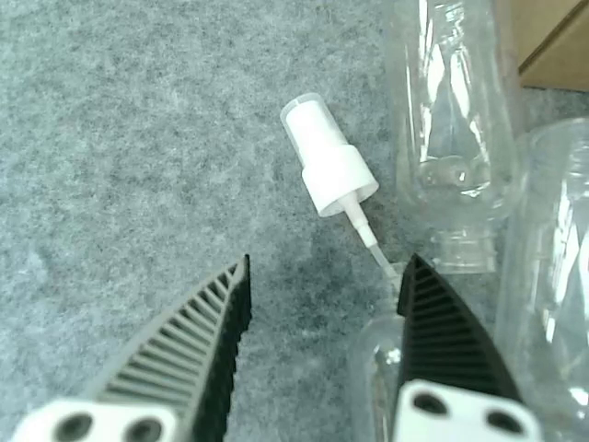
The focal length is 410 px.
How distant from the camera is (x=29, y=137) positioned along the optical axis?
0.170m

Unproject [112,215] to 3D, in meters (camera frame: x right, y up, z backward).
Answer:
(-0.070, 0.003, -0.159)

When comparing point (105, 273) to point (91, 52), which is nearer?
point (105, 273)

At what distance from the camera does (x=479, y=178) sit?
14.1 centimetres

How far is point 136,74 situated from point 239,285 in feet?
0.374

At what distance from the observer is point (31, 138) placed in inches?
6.67

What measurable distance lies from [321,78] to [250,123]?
3.5 centimetres

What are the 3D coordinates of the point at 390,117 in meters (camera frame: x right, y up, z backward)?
(0.039, 0.043, -0.167)

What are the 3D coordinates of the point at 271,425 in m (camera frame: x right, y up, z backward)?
(-0.008, -0.068, -0.140)

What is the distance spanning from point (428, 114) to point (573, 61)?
0.055 metres

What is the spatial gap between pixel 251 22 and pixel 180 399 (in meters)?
0.159

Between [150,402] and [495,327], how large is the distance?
0.391ft

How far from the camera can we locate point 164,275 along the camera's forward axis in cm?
15.2

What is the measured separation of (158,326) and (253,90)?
11.0cm

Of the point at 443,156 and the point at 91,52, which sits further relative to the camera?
the point at 91,52

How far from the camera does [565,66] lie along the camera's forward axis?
15.3cm

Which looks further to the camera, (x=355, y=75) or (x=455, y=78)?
(x=355, y=75)

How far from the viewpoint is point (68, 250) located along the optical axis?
0.155 metres

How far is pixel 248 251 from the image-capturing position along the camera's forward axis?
154 mm

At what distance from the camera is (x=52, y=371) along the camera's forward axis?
14.4 cm

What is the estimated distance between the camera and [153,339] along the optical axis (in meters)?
0.095
